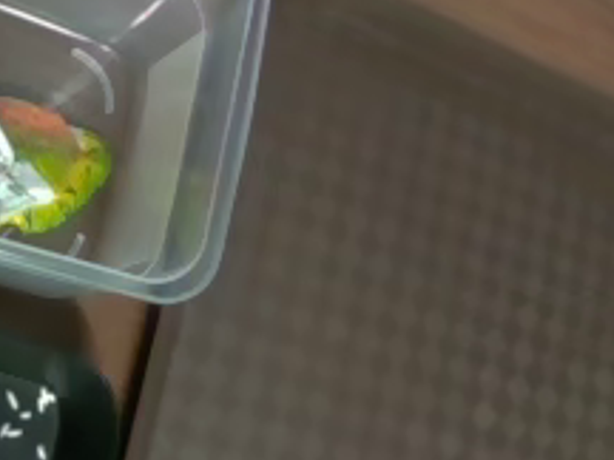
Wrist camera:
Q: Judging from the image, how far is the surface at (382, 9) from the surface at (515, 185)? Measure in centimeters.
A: Somewhere around 11.3cm.
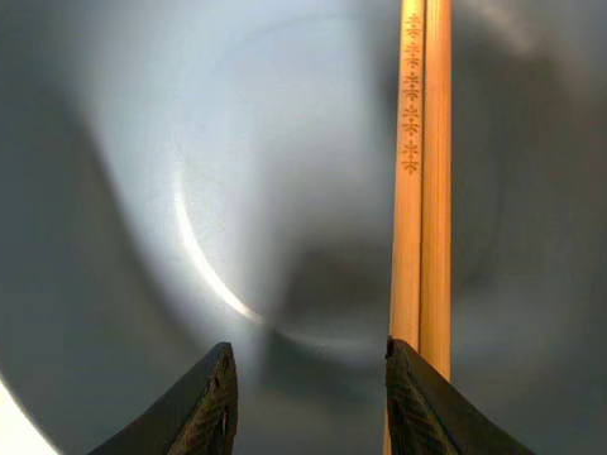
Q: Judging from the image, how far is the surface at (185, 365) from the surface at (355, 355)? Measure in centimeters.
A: Somewhere around 5.6cm.
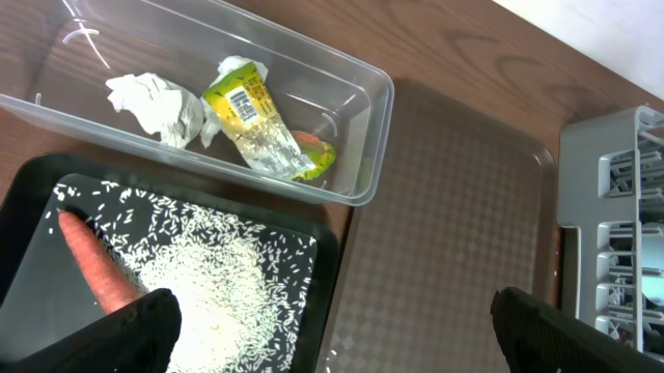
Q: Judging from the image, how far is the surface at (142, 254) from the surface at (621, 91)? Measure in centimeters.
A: Somewhere around 80.0cm.
